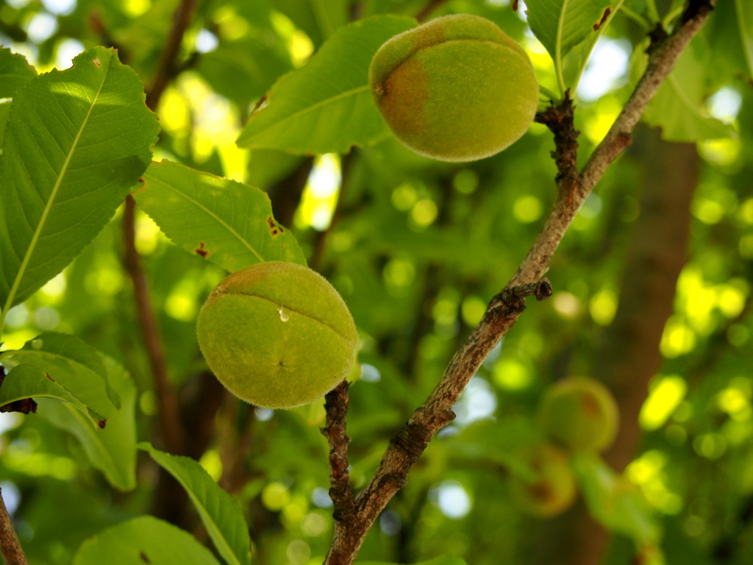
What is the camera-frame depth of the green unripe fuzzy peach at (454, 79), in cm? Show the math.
Opposite edges: (370, 86), (539, 86)
True size across the line of sight ≈ 4.7 cm
Apparent size = 539 - 370 = 169 px
Focal length ≈ 1480 px
Depth = focal length × true size / apparent size = 1480 × 4.7 / 169 = 41.2 cm
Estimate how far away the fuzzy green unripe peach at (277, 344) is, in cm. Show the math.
Opposite edges: (196, 334), (358, 334)
True size across the line of sight ≈ 4.2 cm
Apparent size = 358 - 196 = 162 px
Depth = focal length × true size / apparent size = 1480 × 4.2 / 162 = 38.4 cm
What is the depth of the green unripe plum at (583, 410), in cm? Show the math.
Opposite edges: (538, 415), (619, 415)
True size across the line of sight ≈ 4.2 cm
Apparent size = 619 - 538 = 81 px
Depth = focal length × true size / apparent size = 1480 × 4.2 / 81 = 76.7 cm
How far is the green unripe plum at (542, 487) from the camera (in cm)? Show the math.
Opposite edges: (545, 443), (545, 518)
True size across the line of sight ≈ 4.0 cm
Apparent size = 518 - 443 = 75 px
Depth = focal length × true size / apparent size = 1480 × 4.0 / 75 = 78.9 cm
